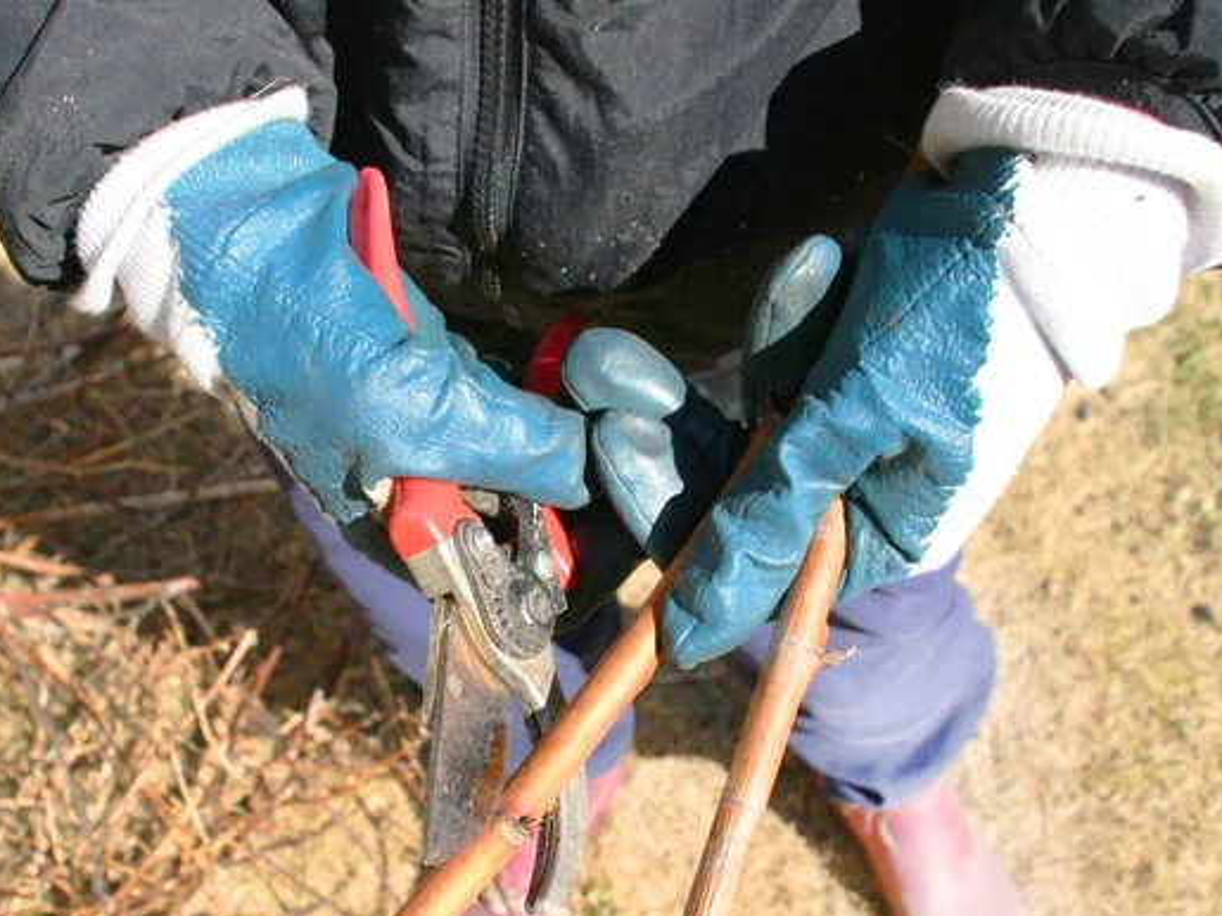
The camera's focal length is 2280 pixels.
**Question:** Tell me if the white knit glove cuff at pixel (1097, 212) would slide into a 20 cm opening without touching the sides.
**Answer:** Yep

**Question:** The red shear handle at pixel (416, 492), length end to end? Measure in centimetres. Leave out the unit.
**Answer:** 12.8

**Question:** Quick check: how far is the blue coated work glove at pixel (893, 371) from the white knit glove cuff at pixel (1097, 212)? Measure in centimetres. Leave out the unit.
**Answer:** 6.8

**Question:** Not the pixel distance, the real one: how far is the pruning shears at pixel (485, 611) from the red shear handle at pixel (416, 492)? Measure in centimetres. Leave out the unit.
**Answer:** 3.8

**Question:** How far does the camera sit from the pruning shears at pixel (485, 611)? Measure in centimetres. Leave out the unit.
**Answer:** 62.8

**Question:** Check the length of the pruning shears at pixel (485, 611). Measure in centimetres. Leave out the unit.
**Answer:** 21.1

